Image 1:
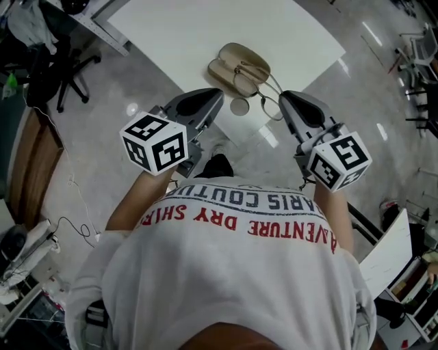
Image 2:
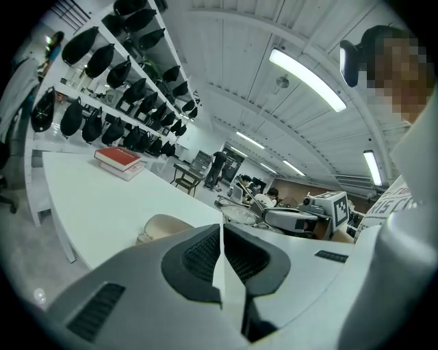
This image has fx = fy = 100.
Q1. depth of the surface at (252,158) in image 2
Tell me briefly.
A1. Looks like 4.09 m.

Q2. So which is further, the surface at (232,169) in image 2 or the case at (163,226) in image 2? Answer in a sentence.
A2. I'd go with the surface at (232,169) in image 2.

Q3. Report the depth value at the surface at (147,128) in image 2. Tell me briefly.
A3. Somewhere near 1.04 m.

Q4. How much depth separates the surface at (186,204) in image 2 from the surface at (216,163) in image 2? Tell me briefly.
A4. Approximately 3.24 m.

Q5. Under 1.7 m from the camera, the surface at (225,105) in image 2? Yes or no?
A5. no

